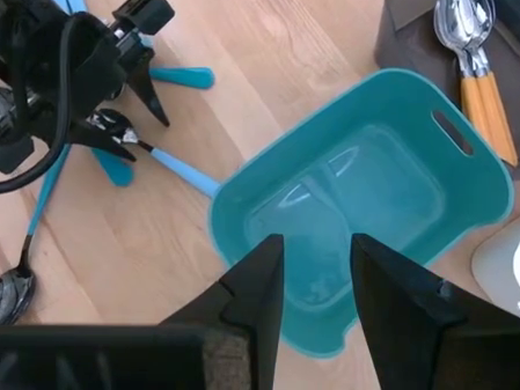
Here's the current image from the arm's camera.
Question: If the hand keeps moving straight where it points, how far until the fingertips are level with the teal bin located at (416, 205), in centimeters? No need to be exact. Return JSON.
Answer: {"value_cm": 22}

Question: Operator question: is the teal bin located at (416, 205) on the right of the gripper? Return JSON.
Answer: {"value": true}

